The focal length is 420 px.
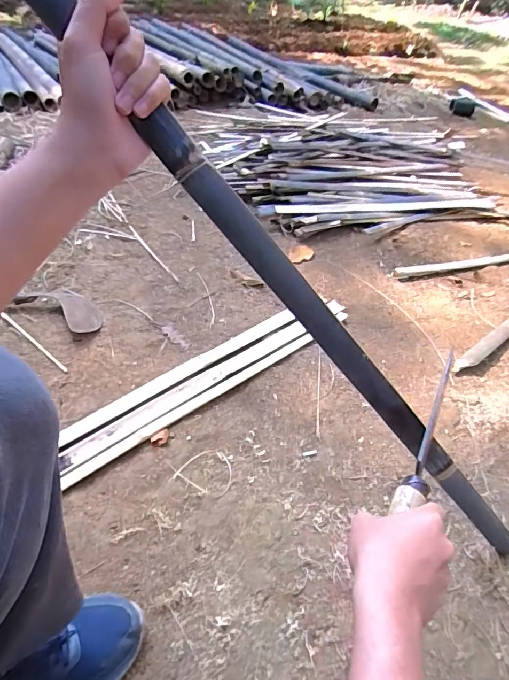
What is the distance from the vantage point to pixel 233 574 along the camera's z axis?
620mm

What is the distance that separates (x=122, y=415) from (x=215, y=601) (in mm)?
374

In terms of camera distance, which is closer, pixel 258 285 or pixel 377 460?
pixel 377 460

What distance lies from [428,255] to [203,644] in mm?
1283

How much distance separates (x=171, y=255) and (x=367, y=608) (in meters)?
1.161

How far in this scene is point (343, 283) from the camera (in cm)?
125.0

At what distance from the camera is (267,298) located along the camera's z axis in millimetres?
1180

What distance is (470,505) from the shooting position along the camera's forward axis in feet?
1.977

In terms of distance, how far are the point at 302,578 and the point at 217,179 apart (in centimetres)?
56.5

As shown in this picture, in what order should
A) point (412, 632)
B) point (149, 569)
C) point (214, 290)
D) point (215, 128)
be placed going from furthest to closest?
point (215, 128)
point (214, 290)
point (149, 569)
point (412, 632)

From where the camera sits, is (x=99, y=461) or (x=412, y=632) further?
(x=99, y=461)

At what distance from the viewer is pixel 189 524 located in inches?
26.61

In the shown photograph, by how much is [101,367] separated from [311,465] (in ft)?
1.632

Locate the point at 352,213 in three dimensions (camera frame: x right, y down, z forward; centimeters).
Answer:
(34.5, -44.3, 150.3)

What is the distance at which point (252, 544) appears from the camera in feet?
2.139

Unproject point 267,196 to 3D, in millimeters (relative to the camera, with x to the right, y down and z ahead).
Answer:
(46, -515, 1540)

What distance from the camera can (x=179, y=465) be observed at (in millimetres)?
756

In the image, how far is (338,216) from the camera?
4.814 ft

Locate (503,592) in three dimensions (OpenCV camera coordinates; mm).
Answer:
(368, 373, 620)

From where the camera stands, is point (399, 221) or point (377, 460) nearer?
point (377, 460)

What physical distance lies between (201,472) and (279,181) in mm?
1172

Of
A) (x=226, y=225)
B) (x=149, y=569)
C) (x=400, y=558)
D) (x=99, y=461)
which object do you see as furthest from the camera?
(x=99, y=461)

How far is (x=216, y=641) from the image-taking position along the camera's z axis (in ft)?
1.815
